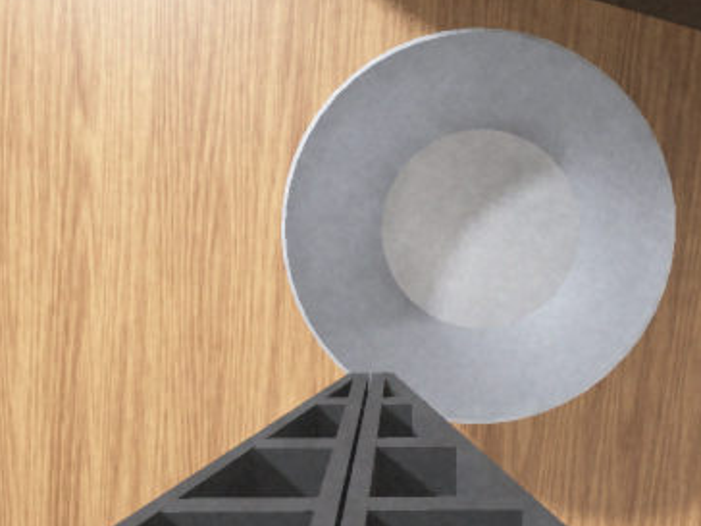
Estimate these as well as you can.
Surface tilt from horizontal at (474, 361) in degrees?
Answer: 60
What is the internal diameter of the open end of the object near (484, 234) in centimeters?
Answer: 10.7
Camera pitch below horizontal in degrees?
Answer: 74
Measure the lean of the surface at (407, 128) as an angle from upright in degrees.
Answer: 31
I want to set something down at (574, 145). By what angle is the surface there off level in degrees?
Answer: 59
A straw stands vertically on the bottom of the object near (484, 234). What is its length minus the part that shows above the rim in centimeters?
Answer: 4.0
